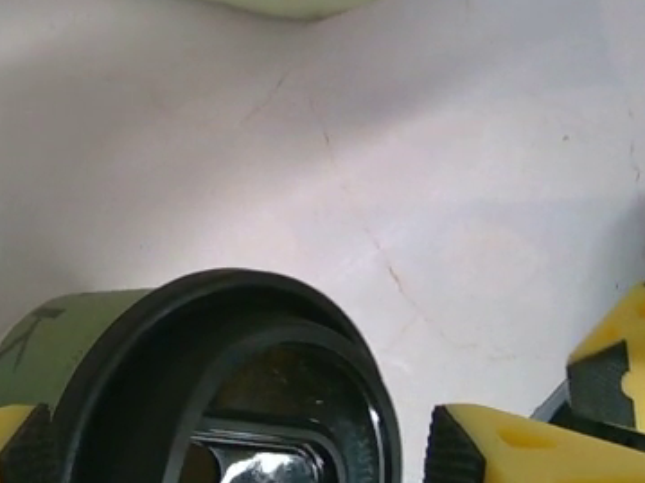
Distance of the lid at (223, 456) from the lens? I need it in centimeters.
about 14.1 centimeters
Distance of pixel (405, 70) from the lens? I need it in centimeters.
about 35.2 centimeters
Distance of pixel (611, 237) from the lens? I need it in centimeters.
about 47.7 centimeters
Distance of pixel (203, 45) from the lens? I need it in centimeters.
about 27.5 centimeters
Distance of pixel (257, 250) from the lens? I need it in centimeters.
about 29.3 centimeters
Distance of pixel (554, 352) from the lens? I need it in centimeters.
about 43.4 centimeters
